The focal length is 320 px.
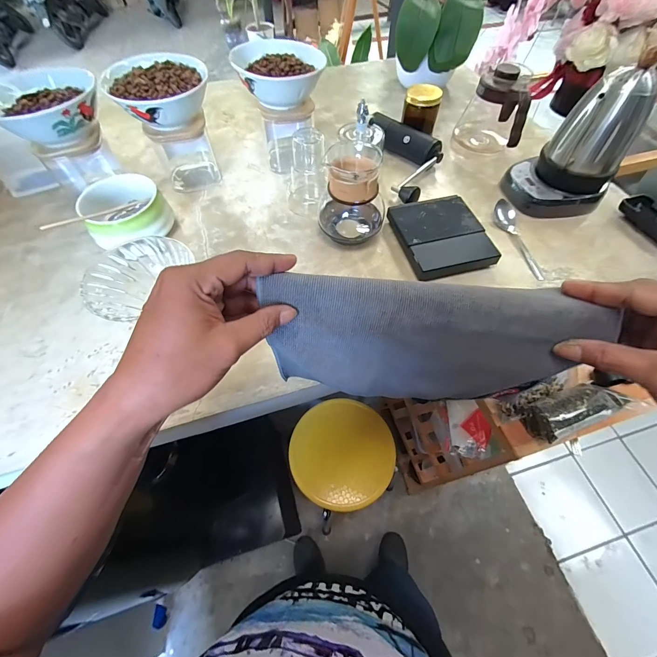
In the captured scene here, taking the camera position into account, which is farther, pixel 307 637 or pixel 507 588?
pixel 507 588

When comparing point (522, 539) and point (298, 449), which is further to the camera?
point (522, 539)

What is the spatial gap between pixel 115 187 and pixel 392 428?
124.5 cm

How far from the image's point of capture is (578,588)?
1.201 metres

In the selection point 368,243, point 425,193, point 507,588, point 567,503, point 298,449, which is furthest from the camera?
point 567,503

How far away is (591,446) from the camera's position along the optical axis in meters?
1.530

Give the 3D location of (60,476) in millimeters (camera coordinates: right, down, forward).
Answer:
(-170, 94, 203)

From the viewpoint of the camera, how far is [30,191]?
2.027ft

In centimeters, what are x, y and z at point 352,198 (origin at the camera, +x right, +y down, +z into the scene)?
(3.5, -18.8, 46.1)

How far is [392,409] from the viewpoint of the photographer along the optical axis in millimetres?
1268

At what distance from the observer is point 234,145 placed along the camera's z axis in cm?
72.4

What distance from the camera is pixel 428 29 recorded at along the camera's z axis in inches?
27.18

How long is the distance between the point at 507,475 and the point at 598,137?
1.307m

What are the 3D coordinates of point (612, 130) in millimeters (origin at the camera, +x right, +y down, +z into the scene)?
(427, -298, 481)

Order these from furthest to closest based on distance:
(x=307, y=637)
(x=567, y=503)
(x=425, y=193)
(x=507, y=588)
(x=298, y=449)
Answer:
(x=567, y=503)
(x=507, y=588)
(x=298, y=449)
(x=425, y=193)
(x=307, y=637)

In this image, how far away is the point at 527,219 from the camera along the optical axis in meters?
0.577

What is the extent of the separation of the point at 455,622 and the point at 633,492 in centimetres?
92.3

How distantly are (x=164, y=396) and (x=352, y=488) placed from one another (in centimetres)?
85.1

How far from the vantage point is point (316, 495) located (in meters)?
0.916

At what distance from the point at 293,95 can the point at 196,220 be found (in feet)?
0.875

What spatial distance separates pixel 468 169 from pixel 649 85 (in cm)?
26.3

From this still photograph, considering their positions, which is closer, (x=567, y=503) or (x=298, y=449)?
(x=298, y=449)

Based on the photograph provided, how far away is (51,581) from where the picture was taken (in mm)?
226
